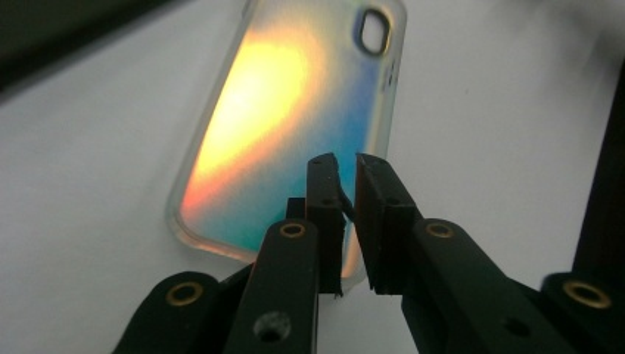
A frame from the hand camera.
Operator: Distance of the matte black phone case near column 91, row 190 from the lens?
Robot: not in frame
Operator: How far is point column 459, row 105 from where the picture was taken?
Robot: 18 cm
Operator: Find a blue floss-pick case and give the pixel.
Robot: can't see any blue floss-pick case
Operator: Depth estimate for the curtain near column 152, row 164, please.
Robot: curtain not found
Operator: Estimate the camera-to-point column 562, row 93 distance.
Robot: 24 cm
